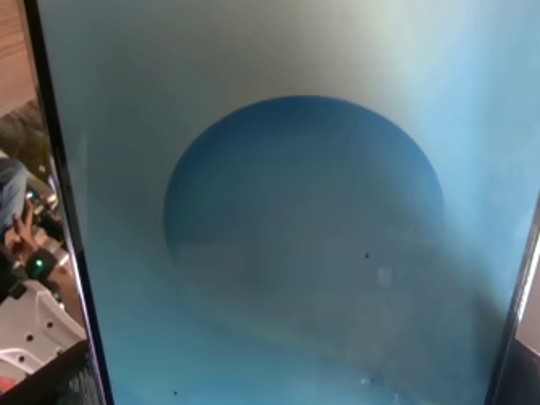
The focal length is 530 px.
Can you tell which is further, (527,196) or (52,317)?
(52,317)

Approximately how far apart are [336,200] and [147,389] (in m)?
0.045

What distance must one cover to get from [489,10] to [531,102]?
0.044ft

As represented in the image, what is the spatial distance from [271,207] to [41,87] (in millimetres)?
34

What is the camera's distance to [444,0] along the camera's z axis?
6.1cm

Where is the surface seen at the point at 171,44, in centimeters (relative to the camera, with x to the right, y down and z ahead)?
(-1.2, -2.0, 6.4)

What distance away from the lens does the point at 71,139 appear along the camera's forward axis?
0.231 ft

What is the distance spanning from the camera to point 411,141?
6.9 cm

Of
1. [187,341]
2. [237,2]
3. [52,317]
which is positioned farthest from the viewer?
[52,317]

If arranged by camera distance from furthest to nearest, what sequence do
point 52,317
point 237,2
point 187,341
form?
point 52,317 > point 187,341 > point 237,2

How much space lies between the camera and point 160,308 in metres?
0.082

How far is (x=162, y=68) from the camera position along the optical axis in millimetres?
66

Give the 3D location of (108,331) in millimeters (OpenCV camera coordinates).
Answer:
(-25, 20, 83)

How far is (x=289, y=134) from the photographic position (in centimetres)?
6.9

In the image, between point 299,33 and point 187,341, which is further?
point 187,341

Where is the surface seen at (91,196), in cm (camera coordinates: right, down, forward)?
(-2.5, -0.1, 7.4)

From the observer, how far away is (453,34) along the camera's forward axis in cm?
6.3

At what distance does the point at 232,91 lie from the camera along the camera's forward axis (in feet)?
0.219

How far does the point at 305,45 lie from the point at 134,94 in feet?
0.074

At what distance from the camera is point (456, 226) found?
7.3 centimetres

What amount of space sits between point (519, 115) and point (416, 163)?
1.5 centimetres

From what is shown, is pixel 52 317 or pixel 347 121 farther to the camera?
pixel 52 317

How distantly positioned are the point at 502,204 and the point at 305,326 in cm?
3.4
